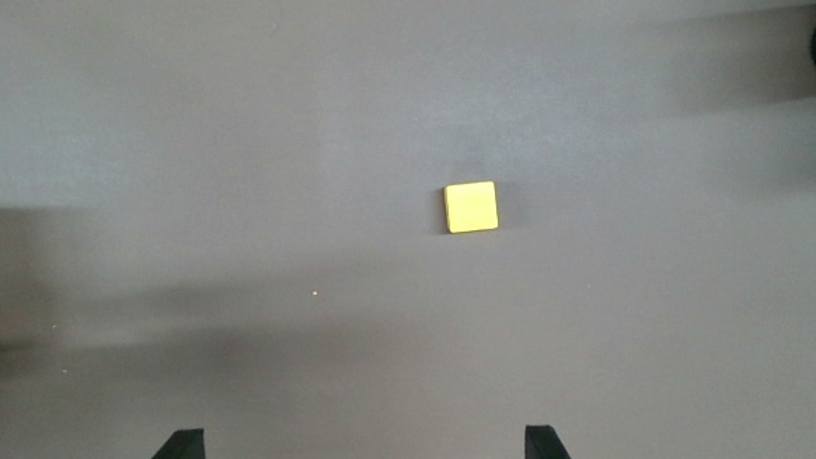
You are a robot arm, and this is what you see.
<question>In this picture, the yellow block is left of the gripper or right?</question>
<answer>right</answer>
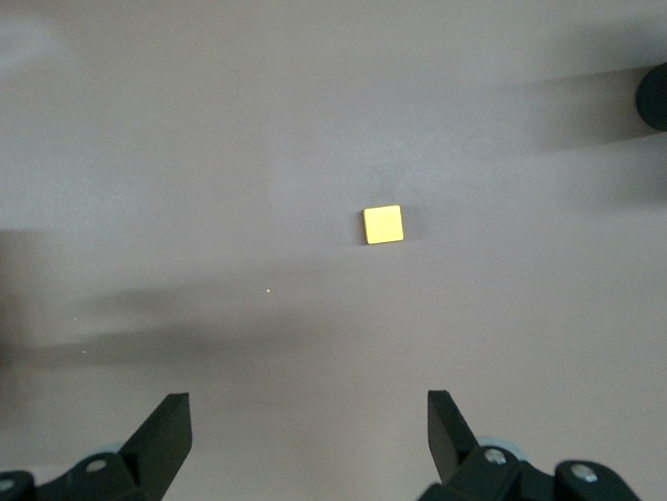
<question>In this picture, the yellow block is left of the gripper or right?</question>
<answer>right</answer>
